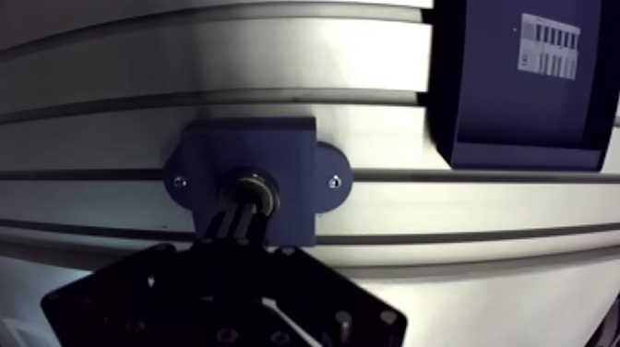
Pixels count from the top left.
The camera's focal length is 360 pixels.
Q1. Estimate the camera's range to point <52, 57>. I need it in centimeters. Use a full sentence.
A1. Looking through the camera, point <52, 57> is about 18.4 cm away.

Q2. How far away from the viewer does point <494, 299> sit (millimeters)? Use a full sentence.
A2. From where the picture was taken, point <494, 299> is about 255 mm away.

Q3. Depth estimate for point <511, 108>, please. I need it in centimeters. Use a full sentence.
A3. Point <511, 108> lies at roughly 19.1 cm from the camera.

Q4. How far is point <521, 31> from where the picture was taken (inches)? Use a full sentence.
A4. In this image, the depth of point <521, 31> is roughly 6.6 in.

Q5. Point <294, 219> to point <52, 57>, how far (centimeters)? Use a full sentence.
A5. Point <294, 219> and point <52, 57> sit about 19.9 cm from each other.

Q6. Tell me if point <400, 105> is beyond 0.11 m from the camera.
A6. Yes.

